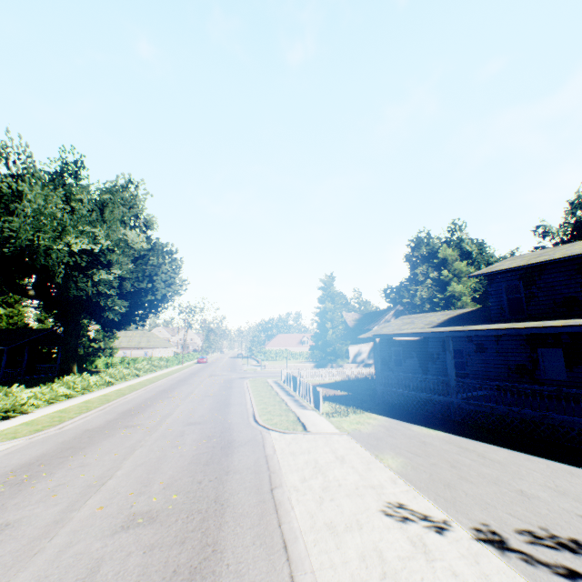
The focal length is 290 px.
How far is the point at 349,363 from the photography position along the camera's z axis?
2030 inches

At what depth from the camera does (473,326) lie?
15734mm

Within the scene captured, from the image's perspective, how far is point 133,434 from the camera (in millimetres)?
12164

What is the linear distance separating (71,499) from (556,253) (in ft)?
76.1

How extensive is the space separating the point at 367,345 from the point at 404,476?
151 feet

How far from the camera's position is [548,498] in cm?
702

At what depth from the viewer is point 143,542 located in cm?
544

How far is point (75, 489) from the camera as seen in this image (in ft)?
24.5

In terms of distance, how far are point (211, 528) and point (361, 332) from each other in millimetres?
55507

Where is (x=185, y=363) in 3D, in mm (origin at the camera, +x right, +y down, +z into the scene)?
(-22491, 15481, 62312)

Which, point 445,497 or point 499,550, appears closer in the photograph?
point 499,550

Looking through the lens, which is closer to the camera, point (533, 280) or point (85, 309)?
point (533, 280)

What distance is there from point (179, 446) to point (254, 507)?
5293 mm

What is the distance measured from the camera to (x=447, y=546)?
531 cm

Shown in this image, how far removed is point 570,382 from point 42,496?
2144cm

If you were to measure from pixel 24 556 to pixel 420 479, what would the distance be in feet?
28.8

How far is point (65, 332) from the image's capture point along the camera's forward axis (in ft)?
96.1

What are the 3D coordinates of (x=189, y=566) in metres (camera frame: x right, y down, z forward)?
(-1.68, 4.57, 4.82)

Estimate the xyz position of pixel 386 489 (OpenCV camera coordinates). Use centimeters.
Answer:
(244, 505, 740)

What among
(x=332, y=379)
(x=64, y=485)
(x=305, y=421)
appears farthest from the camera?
(x=332, y=379)

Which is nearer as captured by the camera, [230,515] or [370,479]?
[230,515]

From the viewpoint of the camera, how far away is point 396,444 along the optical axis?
10.9m

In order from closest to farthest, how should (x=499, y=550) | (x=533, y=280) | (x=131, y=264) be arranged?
1. (x=499, y=550)
2. (x=533, y=280)
3. (x=131, y=264)
